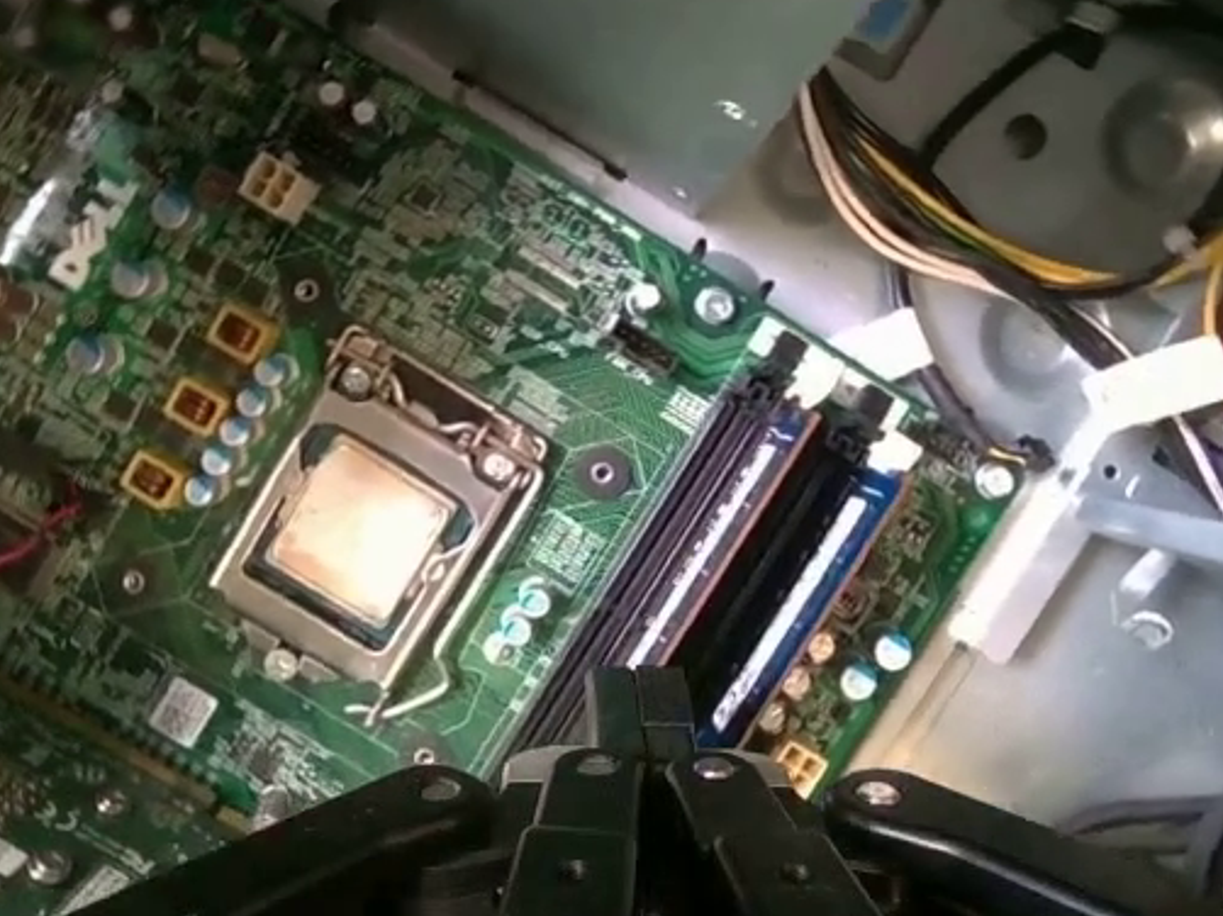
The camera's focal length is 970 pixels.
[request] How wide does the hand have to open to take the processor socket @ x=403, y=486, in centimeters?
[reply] Just about 5 centimeters.
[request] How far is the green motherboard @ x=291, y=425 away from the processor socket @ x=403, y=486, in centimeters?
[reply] My estimate is 3 centimeters.
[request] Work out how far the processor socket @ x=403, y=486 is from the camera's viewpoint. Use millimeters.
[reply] The camera is 205 millimeters from the processor socket @ x=403, y=486.
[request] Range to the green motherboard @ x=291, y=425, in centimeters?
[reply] Roughly 21 centimeters from the viewpoint.
